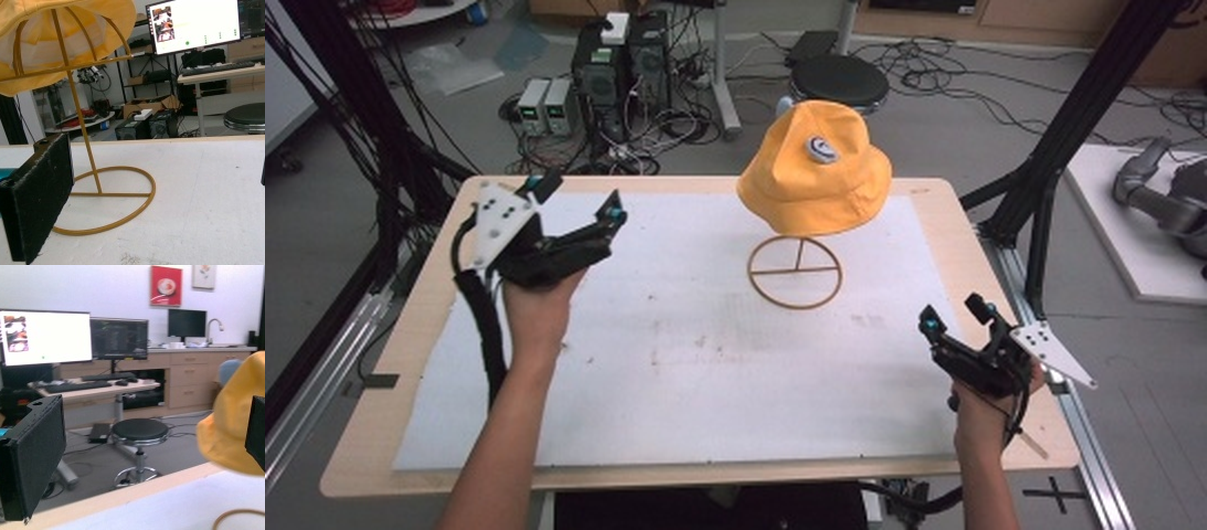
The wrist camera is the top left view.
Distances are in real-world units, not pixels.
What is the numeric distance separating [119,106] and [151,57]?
31.66 inches

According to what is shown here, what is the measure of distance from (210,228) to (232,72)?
125.2 cm

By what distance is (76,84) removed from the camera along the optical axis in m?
3.186

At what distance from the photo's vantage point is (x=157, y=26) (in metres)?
1.689

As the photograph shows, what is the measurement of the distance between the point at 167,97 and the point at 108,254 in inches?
104.19

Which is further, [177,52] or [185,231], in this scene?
[177,52]

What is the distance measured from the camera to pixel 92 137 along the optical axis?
2.878 metres

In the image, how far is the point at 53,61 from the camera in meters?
0.322

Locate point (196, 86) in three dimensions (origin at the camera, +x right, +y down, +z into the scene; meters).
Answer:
(0.471, -0.339, 1.755)

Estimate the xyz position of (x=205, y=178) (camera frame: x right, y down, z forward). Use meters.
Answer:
(0.102, 0.064, 0.330)

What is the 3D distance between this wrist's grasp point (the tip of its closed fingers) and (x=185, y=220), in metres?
0.177

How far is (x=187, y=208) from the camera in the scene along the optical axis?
0.911 ft

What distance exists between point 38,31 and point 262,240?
0.320 m

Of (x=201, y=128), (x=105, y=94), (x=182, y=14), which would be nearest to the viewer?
(x=182, y=14)

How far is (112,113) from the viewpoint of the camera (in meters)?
3.232

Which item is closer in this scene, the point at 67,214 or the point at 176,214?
the point at 176,214

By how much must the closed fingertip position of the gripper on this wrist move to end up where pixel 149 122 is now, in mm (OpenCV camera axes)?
(120, -87, 1726)

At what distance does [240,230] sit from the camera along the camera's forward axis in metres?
0.229

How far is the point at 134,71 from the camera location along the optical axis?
11.343ft

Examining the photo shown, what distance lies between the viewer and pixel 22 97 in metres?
2.373

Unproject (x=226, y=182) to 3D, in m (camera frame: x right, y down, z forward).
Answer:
(0.124, 0.066, 0.310)

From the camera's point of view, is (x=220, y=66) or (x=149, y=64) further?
(x=149, y=64)

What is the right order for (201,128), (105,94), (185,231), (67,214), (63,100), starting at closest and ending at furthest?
(185,231), (67,214), (201,128), (63,100), (105,94)

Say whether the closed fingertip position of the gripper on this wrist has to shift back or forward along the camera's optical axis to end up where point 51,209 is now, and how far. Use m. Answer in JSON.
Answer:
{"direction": "back", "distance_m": 0.029}

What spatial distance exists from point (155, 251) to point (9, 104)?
51.32 inches

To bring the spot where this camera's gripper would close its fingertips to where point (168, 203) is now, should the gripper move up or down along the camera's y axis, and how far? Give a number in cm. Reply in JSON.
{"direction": "down", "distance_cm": 8.1}

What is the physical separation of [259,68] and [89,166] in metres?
1.199
